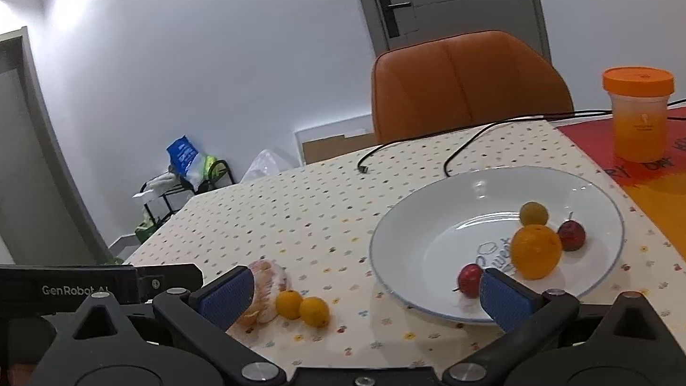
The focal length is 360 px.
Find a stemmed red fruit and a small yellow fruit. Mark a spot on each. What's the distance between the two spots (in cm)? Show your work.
Stemmed red fruit: at (469, 279), depth ~ 23.9 cm
Small yellow fruit: at (313, 311), depth ~ 26.3 cm
Difference across the image ~ 11.8 cm
Depth difference = 26.3 - 23.9 = 2.4 cm
Straight-line distance = sqrt(difference across the image**2 + depth difference**2) = sqrt(11.8**2 + 2.4**2) = 12.0 cm
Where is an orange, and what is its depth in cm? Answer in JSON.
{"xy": [535, 245], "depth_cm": 23.1}
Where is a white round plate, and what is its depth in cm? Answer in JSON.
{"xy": [461, 219], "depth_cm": 33.5}
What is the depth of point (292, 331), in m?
0.270
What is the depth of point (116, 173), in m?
2.138
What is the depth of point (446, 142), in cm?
56.7
